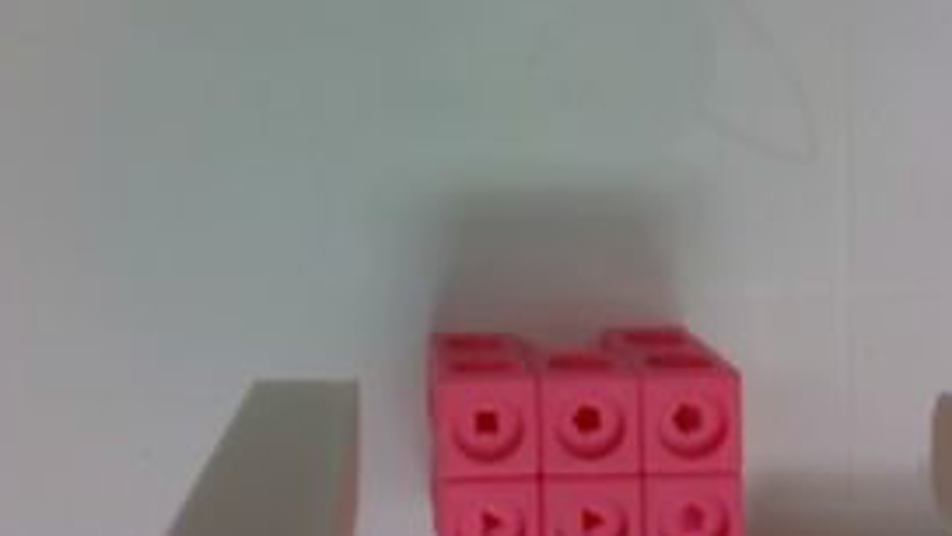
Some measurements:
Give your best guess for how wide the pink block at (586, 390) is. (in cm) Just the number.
1.9
